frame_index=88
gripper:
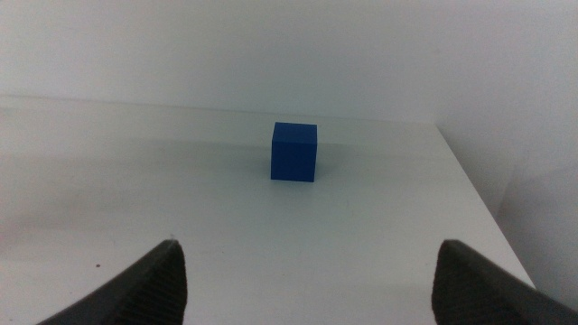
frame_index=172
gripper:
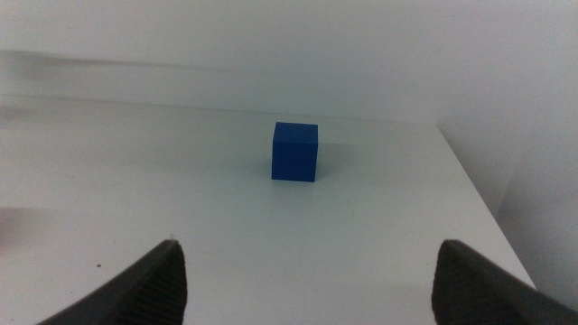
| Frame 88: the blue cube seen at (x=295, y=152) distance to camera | 45.6 centimeters |
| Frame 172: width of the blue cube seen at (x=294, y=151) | 5.0 centimeters |
